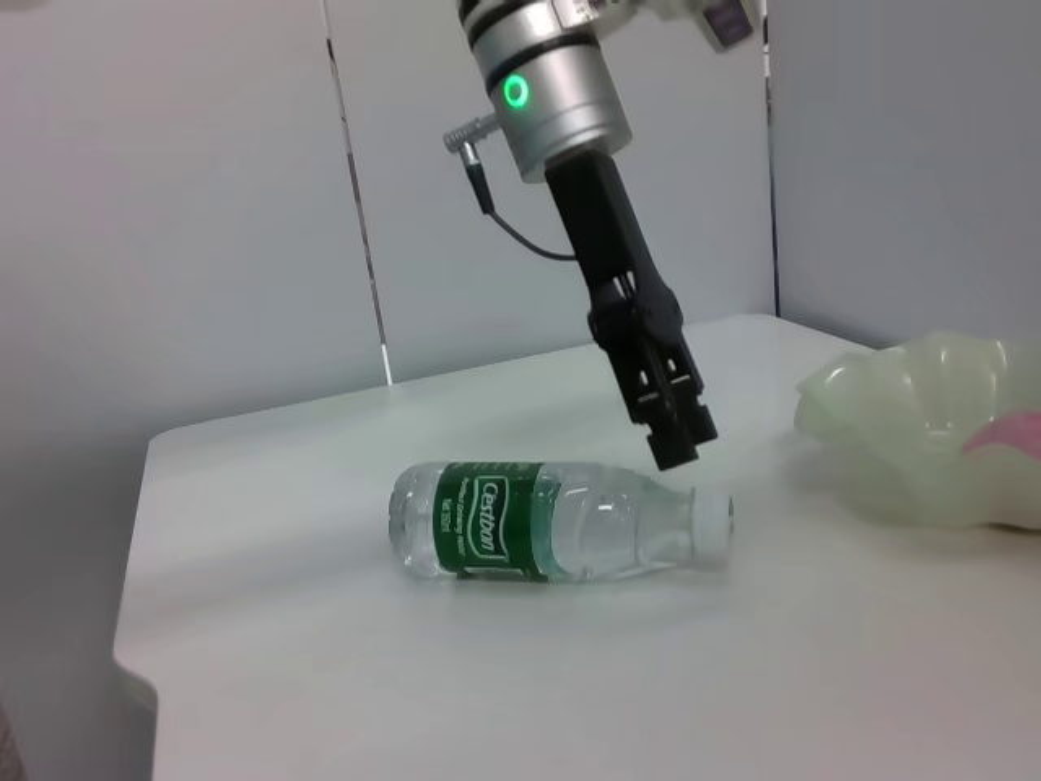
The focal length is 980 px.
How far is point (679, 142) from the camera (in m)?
0.951
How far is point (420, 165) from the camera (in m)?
0.893
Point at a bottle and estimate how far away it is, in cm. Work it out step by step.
Location: (532, 521)
Edge pixels: (389, 522), (731, 522)
Span in pixels = 731 − 389 = 342 px
True span ≈ 18.0 cm
Distance = focal length × true span ÷ span in pixels = 980 × 18.0 ÷ 342 = 51.6 cm
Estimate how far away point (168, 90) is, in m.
0.823
